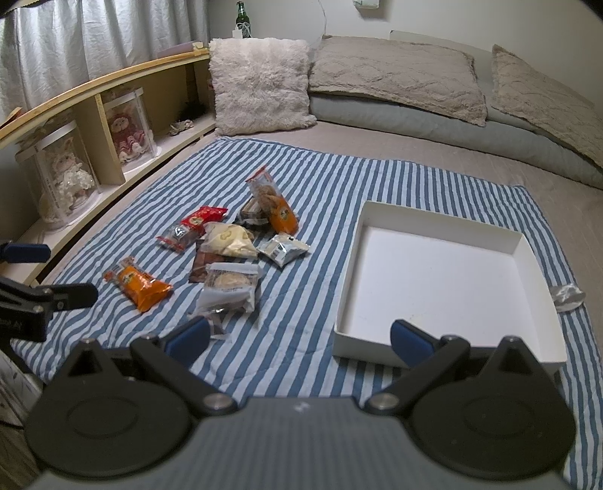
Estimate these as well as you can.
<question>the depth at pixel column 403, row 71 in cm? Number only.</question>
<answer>76.2</answer>
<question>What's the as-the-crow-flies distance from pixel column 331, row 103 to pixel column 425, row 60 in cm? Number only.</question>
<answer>40.6</answer>
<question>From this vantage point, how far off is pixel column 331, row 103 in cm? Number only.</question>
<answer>89.1</answer>
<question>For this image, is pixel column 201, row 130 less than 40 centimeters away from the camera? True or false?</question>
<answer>false</answer>
